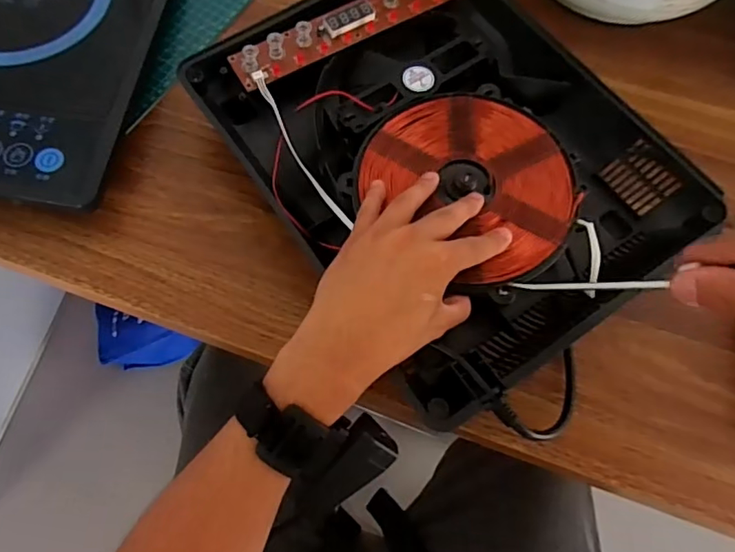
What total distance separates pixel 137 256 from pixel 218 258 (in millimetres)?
65

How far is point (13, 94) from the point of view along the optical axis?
16.10 inches

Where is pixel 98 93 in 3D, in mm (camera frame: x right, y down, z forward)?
(-230, -154, 417)

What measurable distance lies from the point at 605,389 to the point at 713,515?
9.9cm

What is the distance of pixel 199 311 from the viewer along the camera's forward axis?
0.40 m

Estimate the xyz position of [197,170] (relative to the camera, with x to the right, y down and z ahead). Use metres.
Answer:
(-0.150, -0.091, 0.438)

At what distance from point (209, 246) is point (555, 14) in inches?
15.47

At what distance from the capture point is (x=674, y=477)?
0.40m

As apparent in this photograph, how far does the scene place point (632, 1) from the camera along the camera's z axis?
49.6 centimetres

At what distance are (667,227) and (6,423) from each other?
1.19 m

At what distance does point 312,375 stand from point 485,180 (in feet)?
0.66

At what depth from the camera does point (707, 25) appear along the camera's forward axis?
54.2 centimetres

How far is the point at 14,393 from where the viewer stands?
1.02 m

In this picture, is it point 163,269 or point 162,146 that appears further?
point 162,146

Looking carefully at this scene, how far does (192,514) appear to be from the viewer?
28.4 cm

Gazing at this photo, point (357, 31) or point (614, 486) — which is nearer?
point (614, 486)

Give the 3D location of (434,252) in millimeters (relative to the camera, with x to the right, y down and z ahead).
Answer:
(35, -14, 318)

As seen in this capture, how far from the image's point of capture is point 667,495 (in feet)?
1.29

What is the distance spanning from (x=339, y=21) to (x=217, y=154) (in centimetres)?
14.9

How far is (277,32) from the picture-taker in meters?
0.42
